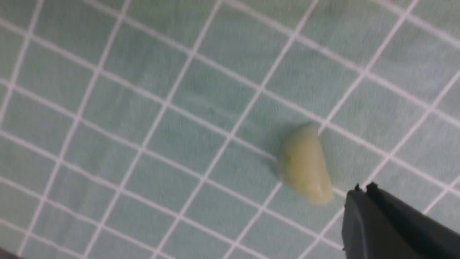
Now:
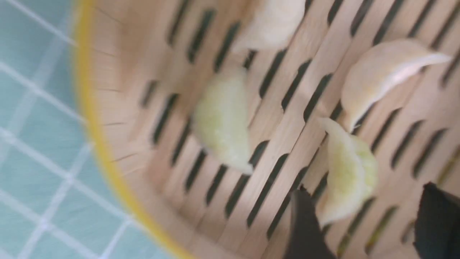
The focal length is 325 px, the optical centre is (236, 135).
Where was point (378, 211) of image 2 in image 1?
out of view
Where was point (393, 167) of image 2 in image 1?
out of view
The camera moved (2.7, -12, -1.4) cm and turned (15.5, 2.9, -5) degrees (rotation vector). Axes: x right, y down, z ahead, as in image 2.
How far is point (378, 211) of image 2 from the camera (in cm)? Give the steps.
Match in image 1: out of view, so can't triangulate
Depth by eye ≈ 18.5 cm
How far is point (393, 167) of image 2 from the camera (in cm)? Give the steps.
Match in image 1: out of view, so can't triangulate
Depth by eye ≈ 17.8 cm
